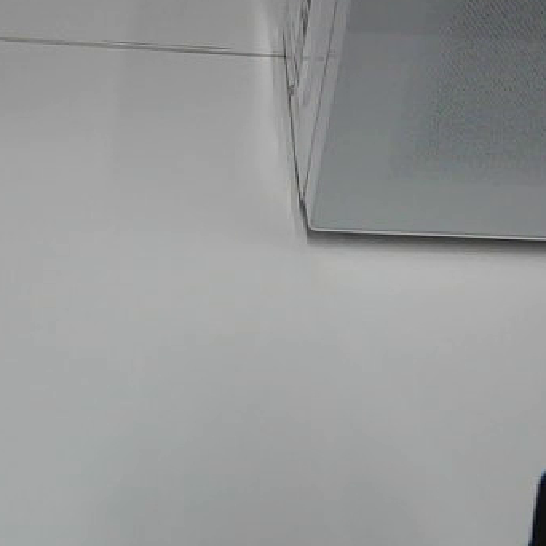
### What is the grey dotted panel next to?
A plain white surface

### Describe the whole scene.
A plain, pale white-grey surface fills most of the view, with a thin dark line running across its upper left. At the upper right is a flat grey panel with a rounded corner, a pale edge and a fine dotted pattern. A small black shape shows at the lower right edge.

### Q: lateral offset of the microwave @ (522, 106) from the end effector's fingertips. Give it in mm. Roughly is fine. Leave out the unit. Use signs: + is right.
165

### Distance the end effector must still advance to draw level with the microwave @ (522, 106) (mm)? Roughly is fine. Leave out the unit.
348

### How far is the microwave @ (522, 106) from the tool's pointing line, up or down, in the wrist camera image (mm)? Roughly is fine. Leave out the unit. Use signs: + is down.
-30

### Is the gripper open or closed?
Can't tell from this view

